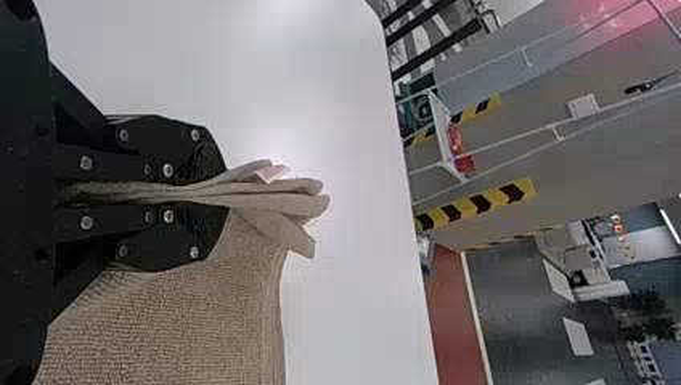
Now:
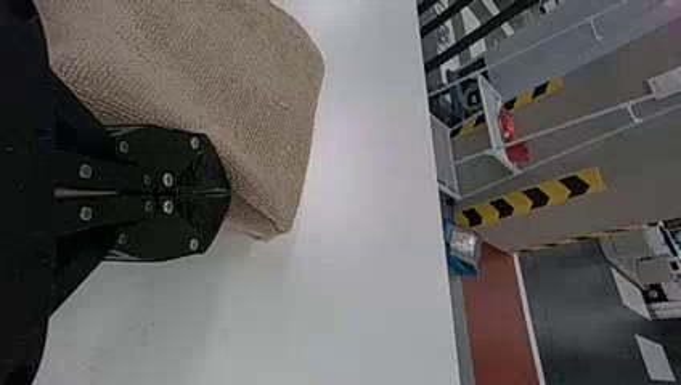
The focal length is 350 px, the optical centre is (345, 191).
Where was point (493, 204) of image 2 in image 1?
[444, 209]
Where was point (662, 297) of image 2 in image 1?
[583, 282]
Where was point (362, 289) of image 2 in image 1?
[372, 315]
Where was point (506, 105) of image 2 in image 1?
[453, 118]
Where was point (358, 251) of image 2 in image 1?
[367, 286]
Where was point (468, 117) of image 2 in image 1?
[420, 129]
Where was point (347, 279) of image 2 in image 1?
[362, 309]
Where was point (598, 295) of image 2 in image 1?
[532, 285]
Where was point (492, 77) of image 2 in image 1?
[441, 94]
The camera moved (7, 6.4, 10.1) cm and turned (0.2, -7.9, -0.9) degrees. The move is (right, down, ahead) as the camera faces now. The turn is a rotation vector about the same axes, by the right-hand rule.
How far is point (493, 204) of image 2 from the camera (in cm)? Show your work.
Same point in image 1: (444, 209)
Lens distortion: small
Corrected for the turn = (444, 209) rotated by (-0.2, 7.9, 0.9) degrees = (498, 213)
Disparity in y = 213 − 204 = 9 px, too small to triangulate
Estimated depth ≈ 201.8 cm
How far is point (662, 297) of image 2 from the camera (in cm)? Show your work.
Same point in image 1: (583, 282)
Lens distortion: small
Corrected for the turn = (583, 282) rotated by (-0.2, 7.9, 0.9) degrees = (660, 298)
Disparity in x = 660 − 662 = -2 px, too small to triangulate
Estimated depth ≈ 651.8 cm
